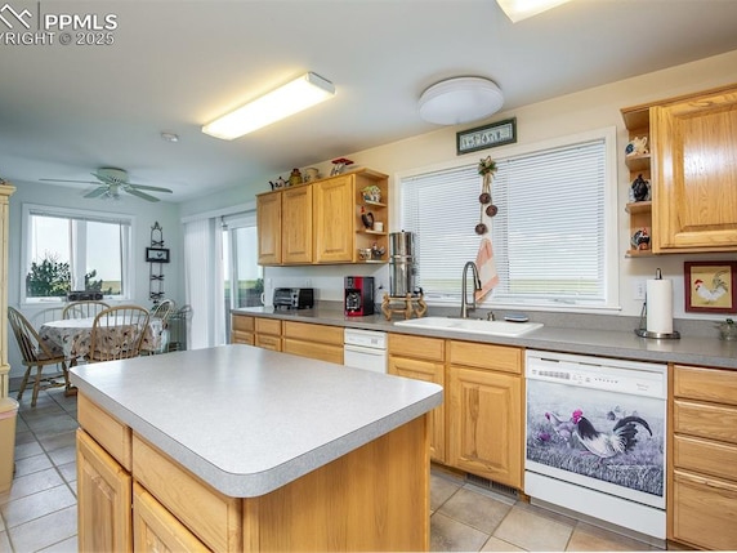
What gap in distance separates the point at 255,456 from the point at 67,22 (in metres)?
2.18

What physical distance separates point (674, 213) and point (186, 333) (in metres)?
5.69

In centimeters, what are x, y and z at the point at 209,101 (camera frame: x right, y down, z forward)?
(-106, -116, 249)

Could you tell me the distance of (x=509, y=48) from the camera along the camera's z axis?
193 centimetres

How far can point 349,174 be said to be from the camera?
3.17 meters

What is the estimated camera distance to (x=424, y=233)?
10.4 feet

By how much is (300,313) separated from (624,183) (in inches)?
102

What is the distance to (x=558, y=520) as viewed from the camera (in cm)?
189

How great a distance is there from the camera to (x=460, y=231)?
294 centimetres

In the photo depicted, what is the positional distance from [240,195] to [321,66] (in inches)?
121

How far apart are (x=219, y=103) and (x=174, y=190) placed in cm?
295

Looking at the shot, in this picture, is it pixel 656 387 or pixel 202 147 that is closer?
pixel 656 387

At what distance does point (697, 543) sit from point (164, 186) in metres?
5.64

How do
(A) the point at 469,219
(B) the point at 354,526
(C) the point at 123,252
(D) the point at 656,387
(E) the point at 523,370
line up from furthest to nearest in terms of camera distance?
(C) the point at 123,252, (A) the point at 469,219, (E) the point at 523,370, (D) the point at 656,387, (B) the point at 354,526

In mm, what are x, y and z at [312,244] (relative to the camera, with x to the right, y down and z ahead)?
(-527, -301, 3506)

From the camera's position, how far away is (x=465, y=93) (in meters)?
2.19

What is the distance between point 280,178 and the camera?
397 cm

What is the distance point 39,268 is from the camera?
458 centimetres

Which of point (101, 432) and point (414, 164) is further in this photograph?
point (414, 164)

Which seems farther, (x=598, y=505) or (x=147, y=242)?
(x=147, y=242)

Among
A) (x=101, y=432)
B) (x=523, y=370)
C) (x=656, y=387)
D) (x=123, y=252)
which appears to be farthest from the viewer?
(x=123, y=252)

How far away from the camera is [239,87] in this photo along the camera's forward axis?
2.30 meters

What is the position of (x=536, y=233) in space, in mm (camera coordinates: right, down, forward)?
(1159, -293, 2585)
